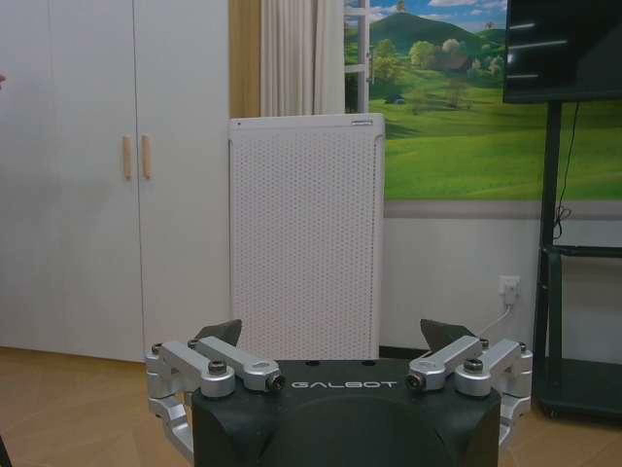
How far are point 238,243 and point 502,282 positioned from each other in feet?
3.902

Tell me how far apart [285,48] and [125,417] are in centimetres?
160.4

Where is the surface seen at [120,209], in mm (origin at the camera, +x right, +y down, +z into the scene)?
(-799, -126, 1563)

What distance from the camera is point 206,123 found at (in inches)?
56.74

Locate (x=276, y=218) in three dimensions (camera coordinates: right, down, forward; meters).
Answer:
(-0.135, -0.078, 1.378)

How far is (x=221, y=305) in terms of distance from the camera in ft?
4.925

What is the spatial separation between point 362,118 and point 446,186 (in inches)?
26.10

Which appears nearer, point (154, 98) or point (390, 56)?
point (154, 98)

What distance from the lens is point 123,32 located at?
4.858 feet

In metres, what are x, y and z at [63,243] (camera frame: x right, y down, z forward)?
(-1.088, 0.014, 1.643)

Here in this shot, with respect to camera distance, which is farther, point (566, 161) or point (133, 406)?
point (566, 161)

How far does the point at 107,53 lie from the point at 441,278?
172.3 cm

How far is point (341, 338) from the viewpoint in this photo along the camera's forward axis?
1.369 meters

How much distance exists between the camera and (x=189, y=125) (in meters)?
1.459

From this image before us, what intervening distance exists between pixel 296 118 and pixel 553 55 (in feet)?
3.197

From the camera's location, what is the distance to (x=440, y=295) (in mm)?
1805

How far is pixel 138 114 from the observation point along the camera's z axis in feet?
4.925

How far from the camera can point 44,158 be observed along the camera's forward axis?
5.318ft

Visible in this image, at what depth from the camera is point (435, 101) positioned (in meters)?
1.723

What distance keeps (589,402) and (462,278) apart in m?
0.653

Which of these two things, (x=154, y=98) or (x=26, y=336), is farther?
(x=26, y=336)
